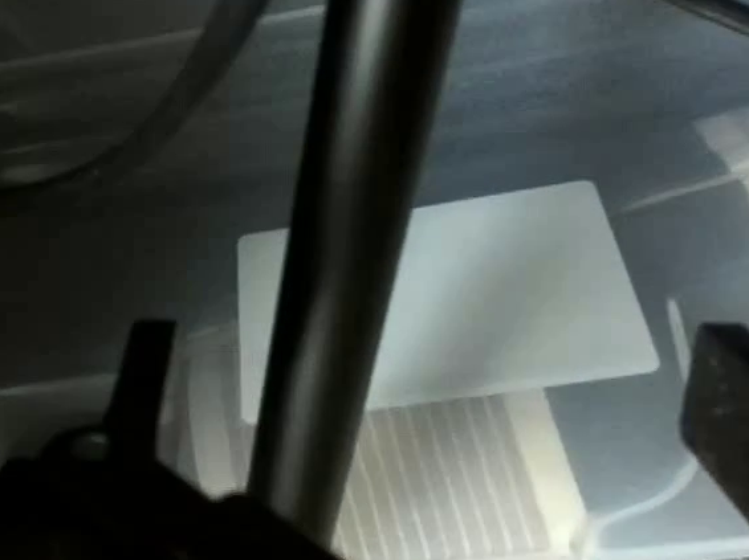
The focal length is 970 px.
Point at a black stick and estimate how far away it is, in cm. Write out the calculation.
Pixel: (375, 107)
Endpoints: (307, 122), (425, 150)
Size in pixels = √((425 − 307)² + (150 − 122)²) = 121 px
Real size ≈ 1.7 cm
Depth = focal length × real size ÷ size in pixels = 970 × 1.7 ÷ 121 = 13.6 cm
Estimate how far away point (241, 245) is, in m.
0.26
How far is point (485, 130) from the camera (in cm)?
25.8
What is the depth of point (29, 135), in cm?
27.8
